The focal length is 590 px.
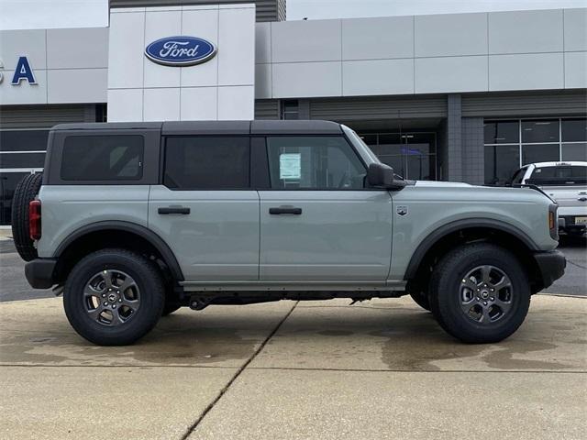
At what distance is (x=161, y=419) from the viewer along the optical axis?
3617mm

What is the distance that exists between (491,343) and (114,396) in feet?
10.9

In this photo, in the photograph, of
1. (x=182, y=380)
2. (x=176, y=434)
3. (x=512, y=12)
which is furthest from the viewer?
(x=512, y=12)

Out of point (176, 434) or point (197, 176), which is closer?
point (176, 434)

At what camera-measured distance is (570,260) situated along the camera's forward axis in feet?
38.4

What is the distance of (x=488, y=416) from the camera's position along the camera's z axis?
143 inches

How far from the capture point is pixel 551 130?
20.1 metres

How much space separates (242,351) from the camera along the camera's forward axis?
209 inches

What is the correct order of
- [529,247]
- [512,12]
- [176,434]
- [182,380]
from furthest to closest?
1. [512,12]
2. [529,247]
3. [182,380]
4. [176,434]

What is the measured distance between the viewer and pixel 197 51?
63.8 feet

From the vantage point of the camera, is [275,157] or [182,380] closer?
[182,380]

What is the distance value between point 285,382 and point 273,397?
33cm

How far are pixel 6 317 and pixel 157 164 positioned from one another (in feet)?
10.3

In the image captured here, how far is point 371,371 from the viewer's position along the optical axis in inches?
181

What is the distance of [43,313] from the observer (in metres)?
7.24

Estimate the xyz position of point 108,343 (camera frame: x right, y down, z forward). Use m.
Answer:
(-1.70, 1.13, 5.41)

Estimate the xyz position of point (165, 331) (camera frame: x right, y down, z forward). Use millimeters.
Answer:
(-1353, 1179, 6234)

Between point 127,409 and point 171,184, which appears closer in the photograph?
point 127,409

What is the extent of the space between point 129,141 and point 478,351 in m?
3.68

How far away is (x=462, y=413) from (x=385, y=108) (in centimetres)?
1747

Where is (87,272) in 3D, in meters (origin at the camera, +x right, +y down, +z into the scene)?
(-1.87, 0.48, 5.34)

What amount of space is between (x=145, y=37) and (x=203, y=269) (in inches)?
647

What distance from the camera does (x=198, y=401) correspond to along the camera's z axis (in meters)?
3.92
